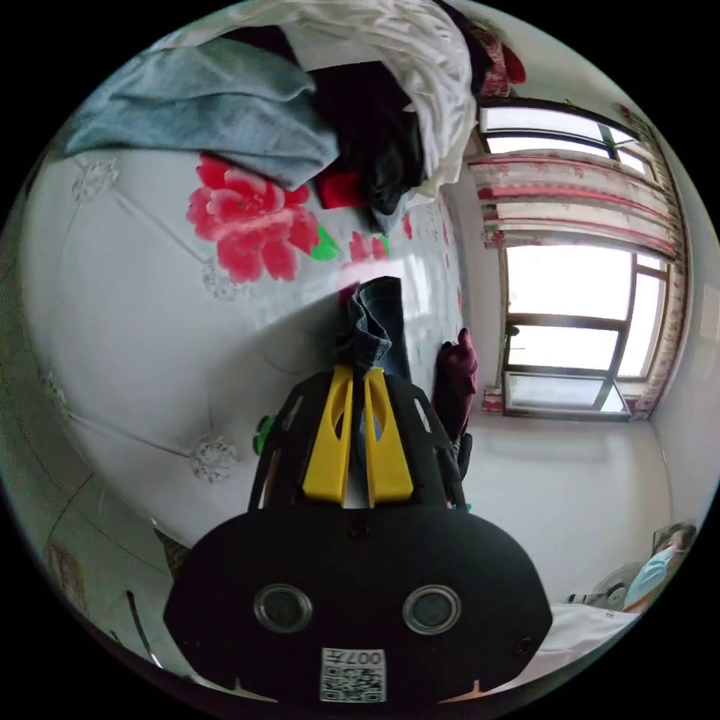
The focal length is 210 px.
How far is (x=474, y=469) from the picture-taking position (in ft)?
5.347

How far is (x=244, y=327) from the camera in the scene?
12.8 centimetres

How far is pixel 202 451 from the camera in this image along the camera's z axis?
0.100 m

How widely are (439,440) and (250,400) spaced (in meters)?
0.122

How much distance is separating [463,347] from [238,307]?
0.716 m

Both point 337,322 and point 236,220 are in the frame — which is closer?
point 236,220

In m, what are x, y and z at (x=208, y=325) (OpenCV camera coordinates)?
(-0.093, -0.025, 0.106)

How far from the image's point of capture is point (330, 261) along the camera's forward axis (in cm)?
20.0

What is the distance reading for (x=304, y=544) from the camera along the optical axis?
0.136 feet

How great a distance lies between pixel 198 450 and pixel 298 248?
17.4cm

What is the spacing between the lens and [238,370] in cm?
12.6

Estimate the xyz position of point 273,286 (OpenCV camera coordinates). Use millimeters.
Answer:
(-68, -61, 147)

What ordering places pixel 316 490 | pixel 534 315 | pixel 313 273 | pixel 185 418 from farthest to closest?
pixel 534 315
pixel 313 273
pixel 185 418
pixel 316 490

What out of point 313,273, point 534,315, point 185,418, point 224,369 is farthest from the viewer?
point 534,315

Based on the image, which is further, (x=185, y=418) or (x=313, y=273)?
(x=313, y=273)

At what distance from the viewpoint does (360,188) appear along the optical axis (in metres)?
0.187

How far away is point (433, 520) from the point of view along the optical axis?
4.7 centimetres

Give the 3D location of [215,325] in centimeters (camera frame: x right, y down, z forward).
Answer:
(-9.0, -2.5, 11.0)

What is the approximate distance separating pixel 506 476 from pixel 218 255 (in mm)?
2179

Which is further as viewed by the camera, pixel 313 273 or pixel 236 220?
pixel 313 273

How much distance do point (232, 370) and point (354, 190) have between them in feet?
0.728

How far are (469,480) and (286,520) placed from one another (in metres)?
2.032

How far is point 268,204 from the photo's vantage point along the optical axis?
13.1 centimetres
